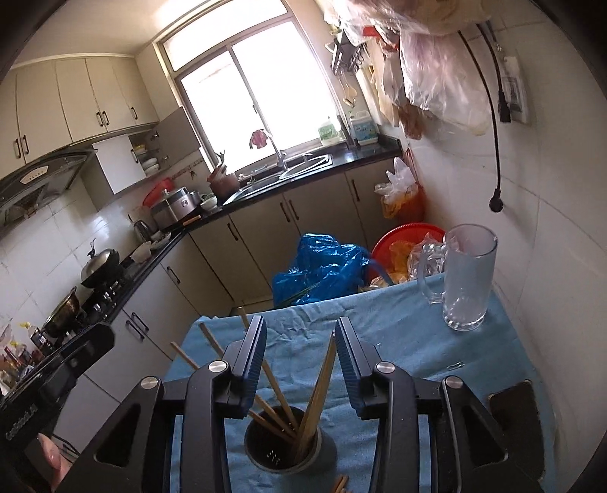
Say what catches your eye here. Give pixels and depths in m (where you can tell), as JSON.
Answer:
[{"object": "blue cloth", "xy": [398, 333], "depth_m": 0.357}, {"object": "dark cup", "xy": [282, 443], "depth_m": 0.219}, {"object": "red basin", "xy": [406, 242], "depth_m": 0.781}, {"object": "empty glass mug", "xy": [466, 280]}]

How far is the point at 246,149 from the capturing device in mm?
1764

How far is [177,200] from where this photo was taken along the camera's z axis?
1415mm

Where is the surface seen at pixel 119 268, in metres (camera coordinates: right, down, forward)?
(-1.089, 0.039, 1.105)

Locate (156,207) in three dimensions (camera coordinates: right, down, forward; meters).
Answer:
(-1.009, -0.386, 1.391)

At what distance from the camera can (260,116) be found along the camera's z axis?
1579mm

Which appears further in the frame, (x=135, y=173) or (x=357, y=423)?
(x=135, y=173)

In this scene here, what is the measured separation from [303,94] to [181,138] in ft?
3.55

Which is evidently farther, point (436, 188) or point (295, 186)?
point (295, 186)

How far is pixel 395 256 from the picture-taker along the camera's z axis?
2.558ft

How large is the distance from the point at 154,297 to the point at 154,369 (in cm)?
40.2

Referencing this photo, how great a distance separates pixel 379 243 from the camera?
0.79m

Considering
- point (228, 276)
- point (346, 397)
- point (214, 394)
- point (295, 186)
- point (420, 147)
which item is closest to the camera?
point (214, 394)

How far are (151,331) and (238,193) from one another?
109.0 centimetres

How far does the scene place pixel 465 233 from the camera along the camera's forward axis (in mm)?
273

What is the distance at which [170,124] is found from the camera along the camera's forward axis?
1541 millimetres

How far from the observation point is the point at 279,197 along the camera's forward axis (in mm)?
1313

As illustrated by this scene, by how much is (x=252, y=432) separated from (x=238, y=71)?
211.4 centimetres
